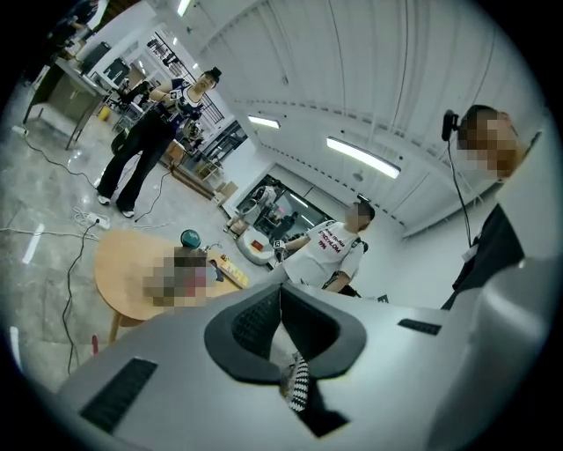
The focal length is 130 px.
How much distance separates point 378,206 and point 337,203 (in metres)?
1.04

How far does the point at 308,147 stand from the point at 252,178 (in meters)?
2.07

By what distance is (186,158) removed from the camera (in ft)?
11.95

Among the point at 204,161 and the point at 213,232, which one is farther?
the point at 204,161

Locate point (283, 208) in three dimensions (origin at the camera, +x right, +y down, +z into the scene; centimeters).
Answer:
(9.3, -39.4, 387.9)

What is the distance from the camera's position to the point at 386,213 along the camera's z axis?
2627mm

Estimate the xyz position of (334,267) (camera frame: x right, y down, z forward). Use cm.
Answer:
(38.9, 32.8, 88.6)

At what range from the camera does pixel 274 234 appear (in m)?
3.70

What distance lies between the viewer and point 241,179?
4.29m

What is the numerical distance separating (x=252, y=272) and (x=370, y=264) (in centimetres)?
242.6

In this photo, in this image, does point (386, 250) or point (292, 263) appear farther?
point (386, 250)

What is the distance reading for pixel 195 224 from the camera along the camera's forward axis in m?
2.08

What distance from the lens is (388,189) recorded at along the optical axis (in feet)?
6.89

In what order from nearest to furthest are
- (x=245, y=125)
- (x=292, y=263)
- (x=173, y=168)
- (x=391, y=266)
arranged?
(x=292, y=263) < (x=391, y=266) < (x=173, y=168) < (x=245, y=125)

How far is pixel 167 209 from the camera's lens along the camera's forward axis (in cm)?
167.5

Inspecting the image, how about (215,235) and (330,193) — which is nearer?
(215,235)

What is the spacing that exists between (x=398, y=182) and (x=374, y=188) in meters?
0.63

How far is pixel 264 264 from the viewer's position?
286.9 cm

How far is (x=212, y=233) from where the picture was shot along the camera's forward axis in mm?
2295

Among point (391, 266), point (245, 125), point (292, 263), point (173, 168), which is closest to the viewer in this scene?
point (292, 263)

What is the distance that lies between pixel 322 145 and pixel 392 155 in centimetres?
145.0

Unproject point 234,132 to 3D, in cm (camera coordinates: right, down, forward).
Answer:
(-182.5, -353.7, 454.5)

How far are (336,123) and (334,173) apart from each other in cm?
138.6
